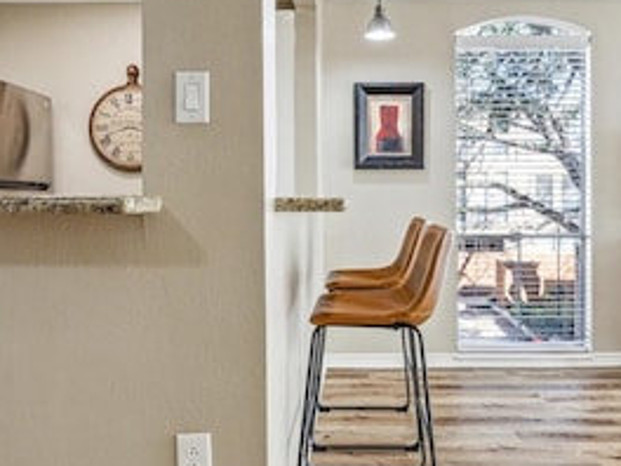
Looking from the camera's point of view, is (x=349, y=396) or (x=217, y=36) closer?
(x=217, y=36)

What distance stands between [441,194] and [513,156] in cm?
55

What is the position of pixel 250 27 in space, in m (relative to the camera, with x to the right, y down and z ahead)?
(-0.14, -0.47, 1.61)

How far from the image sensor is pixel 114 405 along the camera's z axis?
1.65 meters

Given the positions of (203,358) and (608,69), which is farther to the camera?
(608,69)

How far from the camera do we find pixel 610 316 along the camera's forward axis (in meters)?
4.62

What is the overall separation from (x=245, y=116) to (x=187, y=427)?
0.72 m

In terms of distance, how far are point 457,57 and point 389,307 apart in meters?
2.68

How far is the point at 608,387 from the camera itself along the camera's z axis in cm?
415

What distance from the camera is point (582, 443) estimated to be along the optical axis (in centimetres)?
322

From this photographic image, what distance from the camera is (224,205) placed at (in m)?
1.63

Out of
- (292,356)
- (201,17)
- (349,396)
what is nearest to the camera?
(201,17)

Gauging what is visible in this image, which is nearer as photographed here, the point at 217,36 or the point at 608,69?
the point at 217,36

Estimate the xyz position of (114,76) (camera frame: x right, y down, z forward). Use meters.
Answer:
(-1.28, -1.02, 4.58)

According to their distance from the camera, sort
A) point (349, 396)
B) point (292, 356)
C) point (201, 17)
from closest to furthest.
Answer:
point (201, 17) < point (292, 356) < point (349, 396)

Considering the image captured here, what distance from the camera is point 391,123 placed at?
178 inches

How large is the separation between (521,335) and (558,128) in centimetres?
134

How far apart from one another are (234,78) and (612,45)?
369 cm

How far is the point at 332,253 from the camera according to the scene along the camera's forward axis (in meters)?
4.55

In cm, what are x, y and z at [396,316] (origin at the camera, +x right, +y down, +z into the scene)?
(26, 25, 223)

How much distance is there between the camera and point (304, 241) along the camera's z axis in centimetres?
311

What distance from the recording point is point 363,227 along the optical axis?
454 cm

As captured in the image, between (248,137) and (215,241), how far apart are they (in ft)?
0.81
